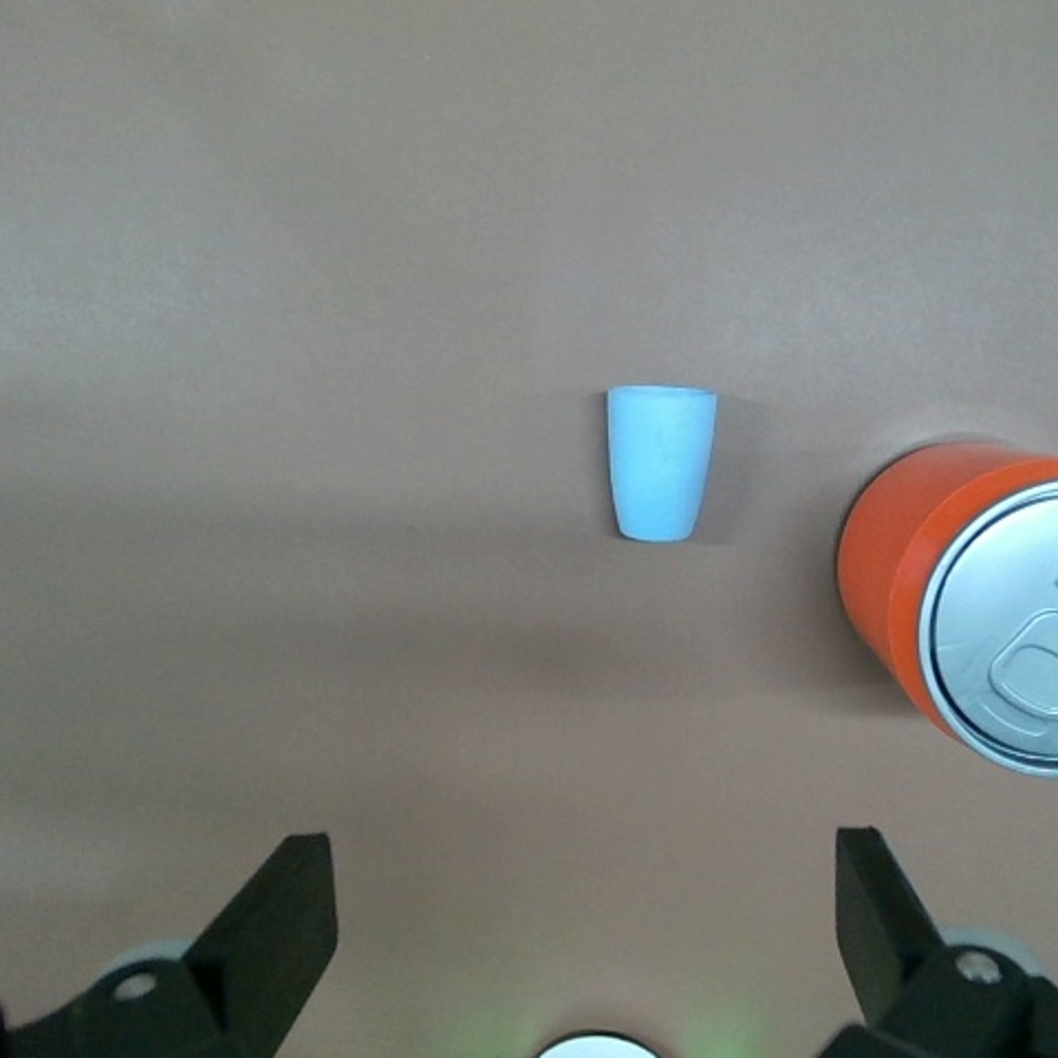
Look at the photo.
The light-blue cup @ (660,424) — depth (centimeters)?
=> about 58.7 cm
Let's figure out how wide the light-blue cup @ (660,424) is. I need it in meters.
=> about 0.069 m
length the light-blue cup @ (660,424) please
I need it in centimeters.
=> about 11.0 cm
